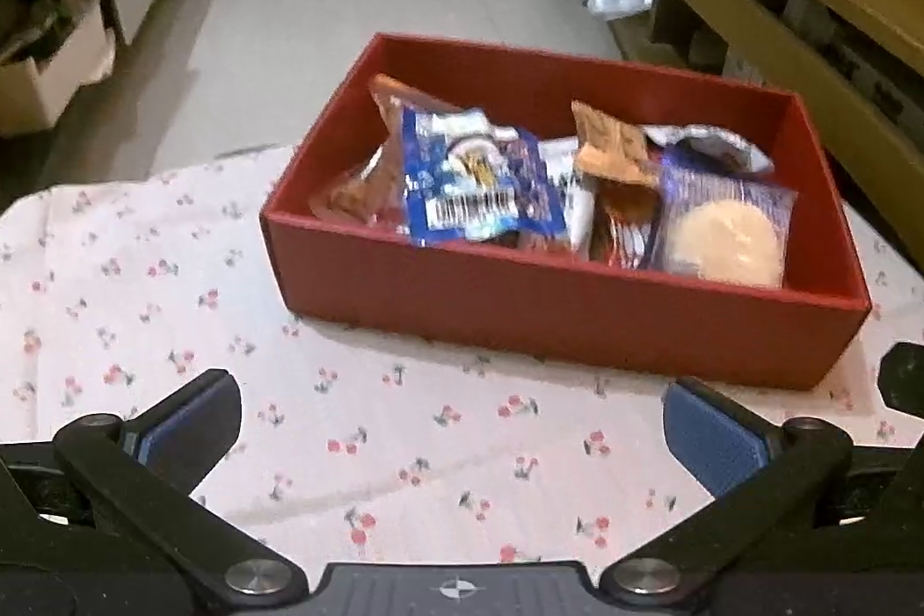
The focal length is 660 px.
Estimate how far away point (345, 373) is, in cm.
31.0
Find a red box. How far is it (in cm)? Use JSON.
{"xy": [460, 294], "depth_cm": 29.5}
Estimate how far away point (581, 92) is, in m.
0.41
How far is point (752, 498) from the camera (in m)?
0.07
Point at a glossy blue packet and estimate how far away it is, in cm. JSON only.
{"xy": [475, 179], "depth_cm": 29.7}
